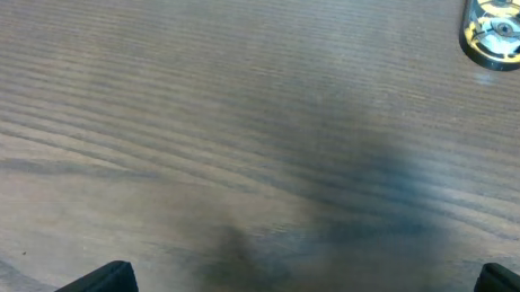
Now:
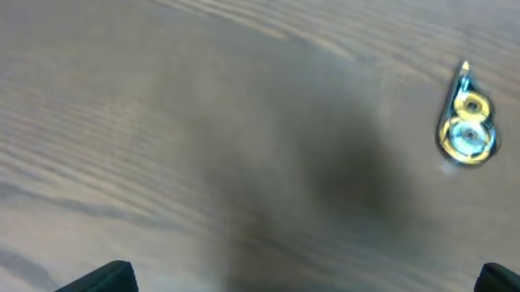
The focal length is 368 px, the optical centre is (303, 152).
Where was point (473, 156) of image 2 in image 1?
[511, 53]
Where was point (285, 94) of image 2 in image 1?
[271, 16]
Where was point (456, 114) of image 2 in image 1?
[482, 10]
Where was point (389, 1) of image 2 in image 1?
out of view
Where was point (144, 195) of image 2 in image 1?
[108, 144]
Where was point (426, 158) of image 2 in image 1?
[453, 64]
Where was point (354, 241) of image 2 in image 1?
[377, 168]
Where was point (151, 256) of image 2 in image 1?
[120, 214]
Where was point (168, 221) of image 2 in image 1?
[139, 170]
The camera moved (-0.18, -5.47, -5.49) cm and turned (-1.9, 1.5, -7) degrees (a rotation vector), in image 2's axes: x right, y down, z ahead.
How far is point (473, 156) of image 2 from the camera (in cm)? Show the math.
Same point in image 1: (511, 53)
Lens distortion: small
Corrected for the turn = (511, 53) rotated by (1.9, -1.5, 7) degrees = (511, 67)
Disparity in y = 67 - 156 = -89 px
Pixels from centre = 67 - 152 = -85 px
Depth = (focal length · move down - pixels from centre · move ahead) / disparity = (368 · (-5.47) - (-85) · (-5.49)) / (-89) = (-2012.96 - 466.65) / (-89) = -2479.61 / (-89) = 27.9 cm
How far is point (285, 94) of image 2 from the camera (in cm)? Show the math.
Same point in image 1: (271, 16)
Lens distortion: small
Corrected for the turn = (271, 16) rotated by (1.9, -1.5, 7) degrees = (279, -2)
Disparity in y = -2 - 94 = -96 px
Pixels from centre = -2 - 152 = -154 px
Depth = (focal length · move down - pixels from centre · move ahead) / disparity = (368 · (-5.47) - (-154) · (-5.49)) / (-96) = (-2012.96 - 845.46) / (-96) = -2858.42 / (-96) = 29.8 cm
